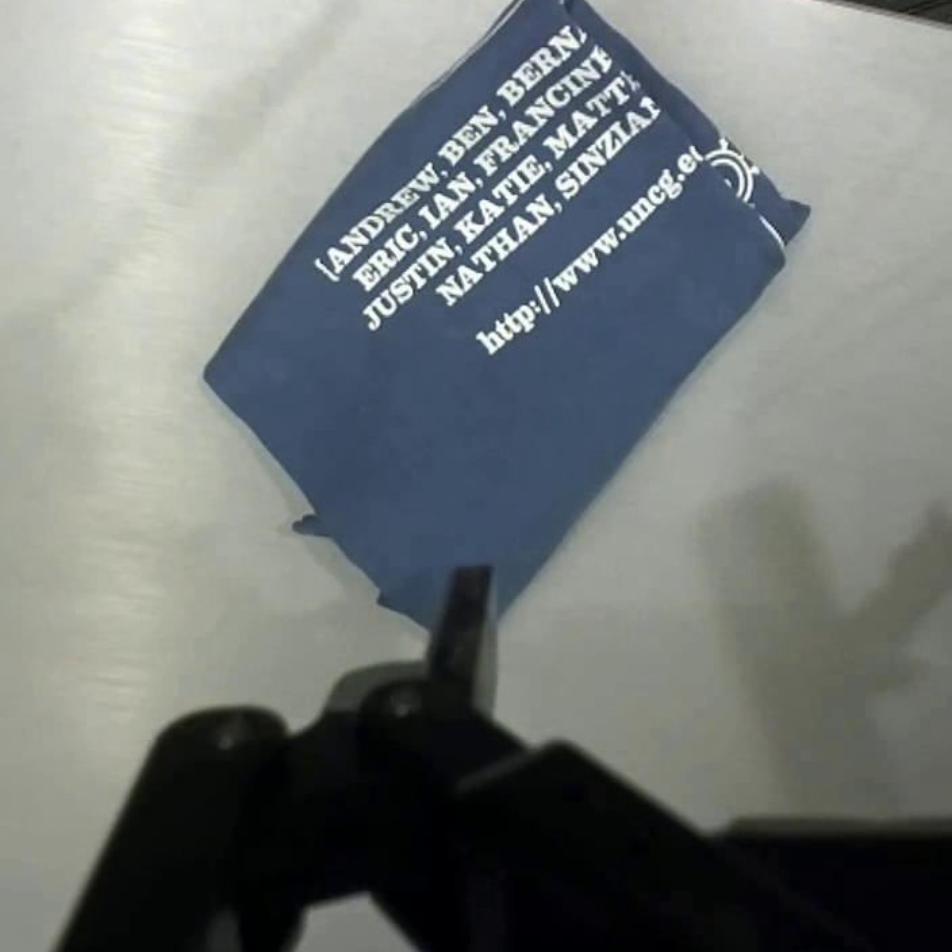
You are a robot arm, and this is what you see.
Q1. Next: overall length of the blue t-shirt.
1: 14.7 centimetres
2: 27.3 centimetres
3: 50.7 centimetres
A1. 2

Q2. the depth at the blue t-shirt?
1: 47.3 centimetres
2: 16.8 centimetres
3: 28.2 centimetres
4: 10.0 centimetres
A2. 1

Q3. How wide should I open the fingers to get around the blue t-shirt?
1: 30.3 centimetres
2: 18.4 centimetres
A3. 2

